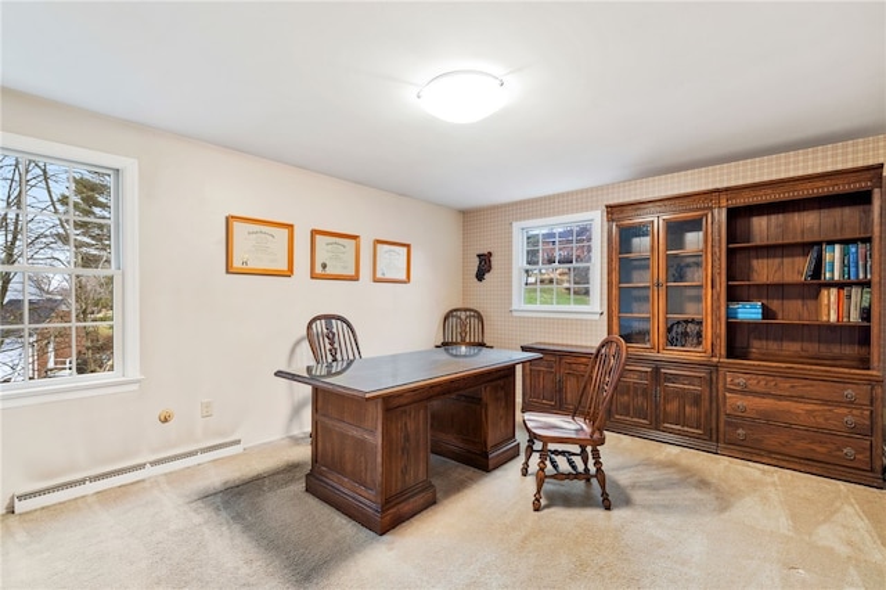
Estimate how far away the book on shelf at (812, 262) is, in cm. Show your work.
Edge pixels: (815, 244), (811, 280)
Real size: about 26.9 cm
Apparent size = sqrt((815 - 811)^2 + (280 - 244)^2) = 36 px
Focal length: about 410 px
Distance = focal length * real size / apparent size = 410 * 26.9 / 36 = 306.4 cm
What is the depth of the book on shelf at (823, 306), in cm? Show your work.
Edge pixels: (824, 287), (823, 321)
Real size: about 24.8 cm
Apparent size = sqrt((824 - 823)^2 + (321 - 287)^2) = 34 px
Distance = focal length * real size / apparent size = 410 * 24.8 / 34 = 299.1 cm
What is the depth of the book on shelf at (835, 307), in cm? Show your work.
Edge pixels: (836, 287), (833, 322)
Real size: about 24.9 cm
Apparent size = sqrt((836 - 833)^2 + (322 - 287)^2) = 35 px
Distance = focal length * real size / apparent size = 410 * 24.9 / 35 = 291.7 cm
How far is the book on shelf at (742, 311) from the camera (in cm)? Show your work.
Edge pixels: (726, 310), (763, 310)
Real size: about 29.9 cm
Apparent size = 763 - 726 = 37 px
Distance = focal length * real size / apparent size = 410 * 29.9 / 37 = 331.3 cm
